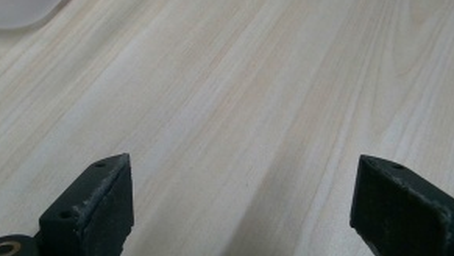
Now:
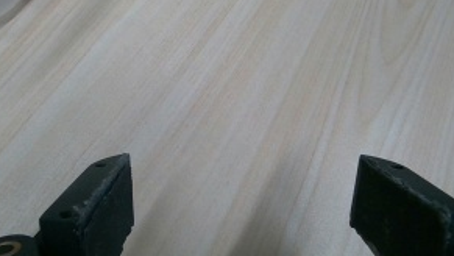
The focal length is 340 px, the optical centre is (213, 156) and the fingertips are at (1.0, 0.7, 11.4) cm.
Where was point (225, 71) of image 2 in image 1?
[245, 78]
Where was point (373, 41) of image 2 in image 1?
[386, 54]
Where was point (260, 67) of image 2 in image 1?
[279, 76]
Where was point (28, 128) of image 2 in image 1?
[60, 127]
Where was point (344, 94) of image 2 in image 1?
[358, 104]
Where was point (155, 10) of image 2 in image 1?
[179, 19]
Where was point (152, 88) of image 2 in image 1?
[176, 92]
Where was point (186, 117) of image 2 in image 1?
[208, 121]
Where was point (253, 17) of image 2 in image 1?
[272, 29]
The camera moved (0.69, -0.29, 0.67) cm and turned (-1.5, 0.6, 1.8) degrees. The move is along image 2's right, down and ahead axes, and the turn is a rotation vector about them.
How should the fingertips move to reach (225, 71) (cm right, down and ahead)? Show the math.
In image 1: (245, 78)
Lens distortion: small
Corrected for the turn = (245, 78) rotated by (1.5, -0.6, -1.8) degrees = (239, 68)
Shift in x = 239 - 225 = 14 px
Pixels from centre = 239 - 213 = 26 px
Depth = (focal length × move right - pixels from centre × move ahead) / shift = (340 × 0.69 - 26 × 0.67) / 14 = (234.6 - 17.42) / 14 = 217.18 / 14 = 15.5 cm
Right of the camera = (x - centre x) × depth / focal length = (225 - 213) × 15.5 / 340 = 0.5 cm
Down from the camera = (y - centre y) × depth / focal length = (71 - 156) × 15.5 / 340 = -3.9 cm
Offset = (right, down, depth) - fingertips = (0.5, -3.9, 15.5) - (1.0, 0.7, 11.4) = (-0.5, -4.6, 4.1) cm
Is that point where the fingertips would close? no
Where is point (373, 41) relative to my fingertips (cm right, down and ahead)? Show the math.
In image 1: (386, 54)
Lens distortion: small
Corrected for the turn = (386, 54) rotated by (1.5, -0.6, -1.8) degrees = (380, 39)
Shift in x = 380 - 373 = 7 px, too small to triangulate
Depth by eye ≈ 17.1 cm
Right of the camera = (x - centre x) × depth / focal length = (373 - 213) × 17.1 / 340 = 8.0 cm
Down from the camera = (y - centre y) × depth / focal length = (41 - 156) × 17.1 / 340 = -5.8 cm
Offset = (right, down, depth) - fingertips = (8.0, -5.8, 17.1) - (1.0, 0.7, 11.4) = (7.0, -6.5, 5.7) cm
Is that point where the fingertips would close? no
